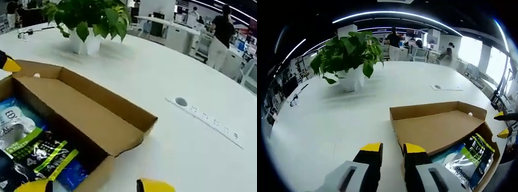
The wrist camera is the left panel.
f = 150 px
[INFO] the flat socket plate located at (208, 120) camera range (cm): 40.3
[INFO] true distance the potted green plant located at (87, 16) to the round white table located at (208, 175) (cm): 61.0
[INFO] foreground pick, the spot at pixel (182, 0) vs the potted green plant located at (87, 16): potted green plant located at (87, 16)
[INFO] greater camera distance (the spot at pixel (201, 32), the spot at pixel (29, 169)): spot at pixel (201, 32)
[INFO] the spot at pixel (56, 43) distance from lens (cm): 75.1
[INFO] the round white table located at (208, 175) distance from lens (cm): 25.5
